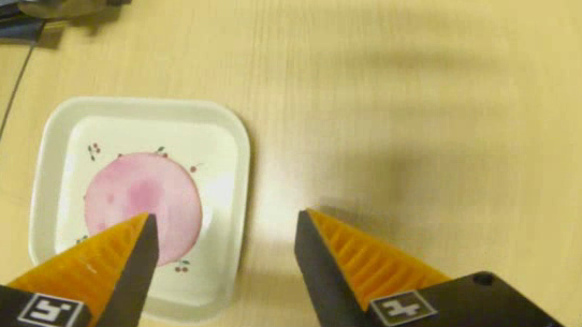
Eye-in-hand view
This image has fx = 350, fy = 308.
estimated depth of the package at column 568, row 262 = Package not found
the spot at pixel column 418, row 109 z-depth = 7.7 inches
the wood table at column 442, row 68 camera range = 7.7 inches
